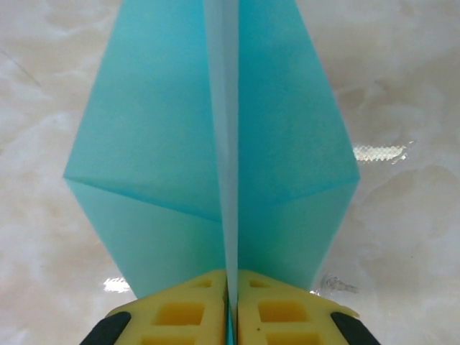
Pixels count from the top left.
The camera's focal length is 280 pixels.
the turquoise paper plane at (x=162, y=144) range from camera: 9.8 cm
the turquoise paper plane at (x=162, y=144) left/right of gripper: Left
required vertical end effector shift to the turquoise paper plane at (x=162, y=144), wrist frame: Up by 3.9 cm
